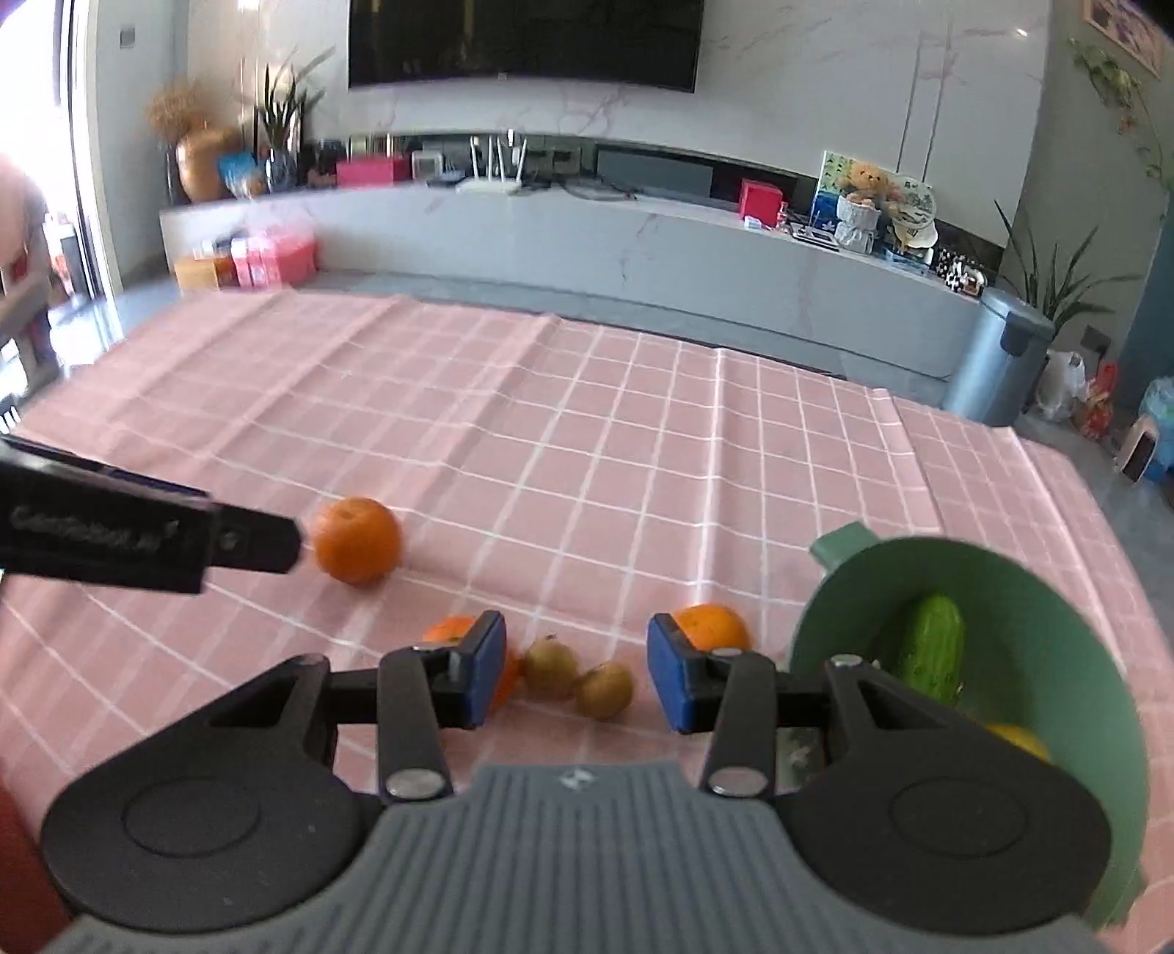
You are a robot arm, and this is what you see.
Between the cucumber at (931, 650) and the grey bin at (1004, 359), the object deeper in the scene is the grey bin.
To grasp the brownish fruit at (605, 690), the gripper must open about 1.0 inches.
